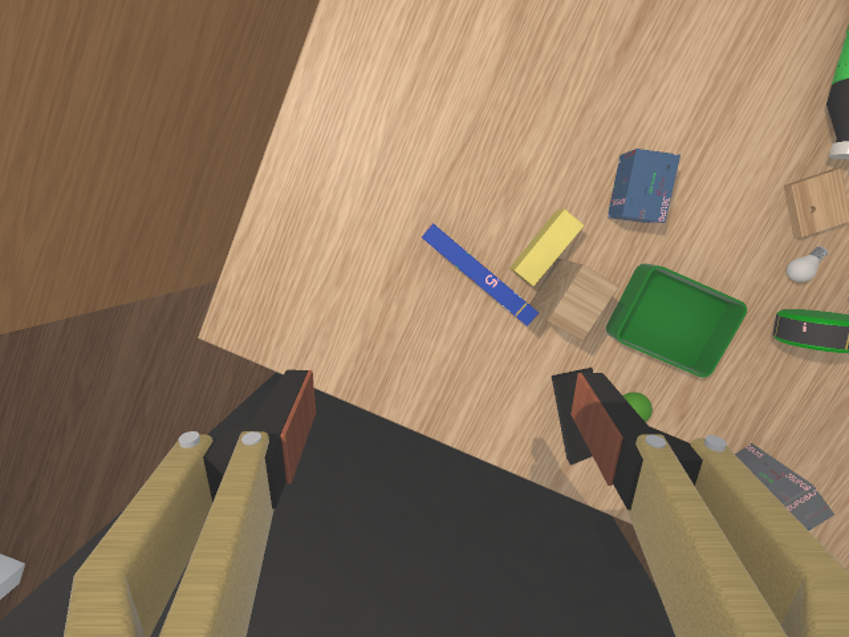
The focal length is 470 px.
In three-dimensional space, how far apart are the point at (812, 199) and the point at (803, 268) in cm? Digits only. 8.0
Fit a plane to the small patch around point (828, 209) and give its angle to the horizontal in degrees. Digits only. 0
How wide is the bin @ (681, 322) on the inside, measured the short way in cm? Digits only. 9.3
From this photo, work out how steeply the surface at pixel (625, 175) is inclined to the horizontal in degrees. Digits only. 89
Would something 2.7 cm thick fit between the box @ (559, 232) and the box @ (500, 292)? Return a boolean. false
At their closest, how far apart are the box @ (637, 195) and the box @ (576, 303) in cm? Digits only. 7.0
